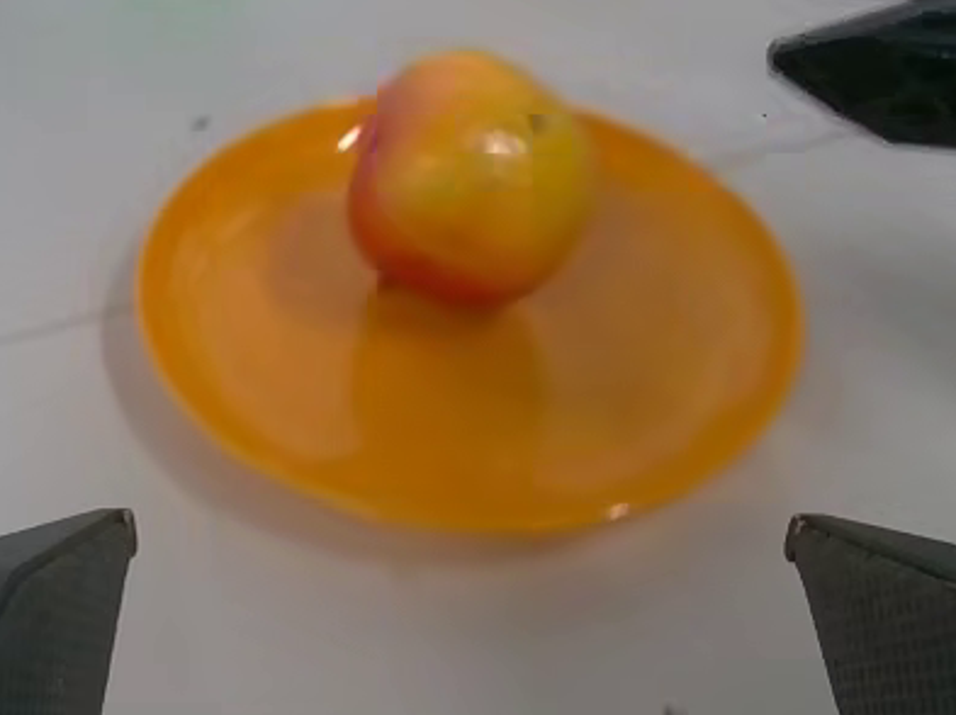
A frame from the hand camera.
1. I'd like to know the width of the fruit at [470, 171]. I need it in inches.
Around 2.8 inches across.
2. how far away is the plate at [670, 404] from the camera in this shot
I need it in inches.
The plate at [670, 404] sits about 10.8 inches away.
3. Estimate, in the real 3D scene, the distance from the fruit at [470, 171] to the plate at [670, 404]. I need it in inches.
Just about 3.4 inches.
